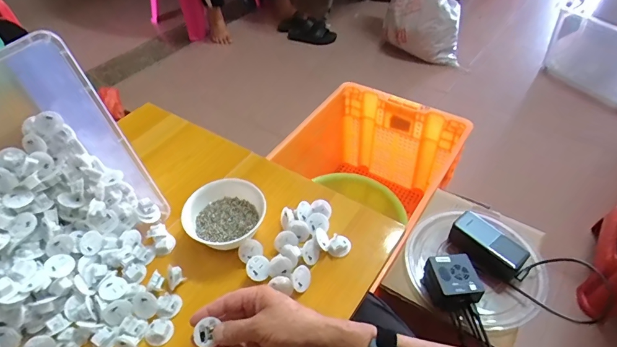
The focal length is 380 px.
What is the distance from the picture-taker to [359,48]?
163.2 centimetres

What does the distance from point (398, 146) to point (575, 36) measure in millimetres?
579

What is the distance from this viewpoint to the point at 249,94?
1807 millimetres

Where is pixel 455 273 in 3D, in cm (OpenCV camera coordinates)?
(24.3, 16.6, 63.8)

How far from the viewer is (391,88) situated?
173.1cm

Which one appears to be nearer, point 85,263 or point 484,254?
point 85,263

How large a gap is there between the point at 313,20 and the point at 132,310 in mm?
1637

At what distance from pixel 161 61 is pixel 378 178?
49.73 inches

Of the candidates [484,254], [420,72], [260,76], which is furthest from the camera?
[260,76]

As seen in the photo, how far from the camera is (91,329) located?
46.8 cm

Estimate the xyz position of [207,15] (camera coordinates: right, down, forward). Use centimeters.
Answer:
(-45.2, -70.8, 172.9)

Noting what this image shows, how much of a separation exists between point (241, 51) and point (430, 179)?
1.104 m

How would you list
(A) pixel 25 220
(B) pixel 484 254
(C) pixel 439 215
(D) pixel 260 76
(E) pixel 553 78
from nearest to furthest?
(A) pixel 25 220 < (B) pixel 484 254 < (C) pixel 439 215 < (E) pixel 553 78 < (D) pixel 260 76

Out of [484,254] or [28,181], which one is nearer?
[28,181]

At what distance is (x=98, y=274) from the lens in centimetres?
50.8

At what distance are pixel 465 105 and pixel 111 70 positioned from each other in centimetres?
155.3

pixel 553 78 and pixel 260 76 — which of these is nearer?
pixel 553 78

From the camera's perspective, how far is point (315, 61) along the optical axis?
1608mm

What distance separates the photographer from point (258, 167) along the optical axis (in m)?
0.676

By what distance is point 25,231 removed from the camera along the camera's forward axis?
0.489 meters

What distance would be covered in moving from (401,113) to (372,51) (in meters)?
0.690

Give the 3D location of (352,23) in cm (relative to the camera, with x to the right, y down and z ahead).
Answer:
(19.4, -66.6, 170.6)

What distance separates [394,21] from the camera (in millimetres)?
1558
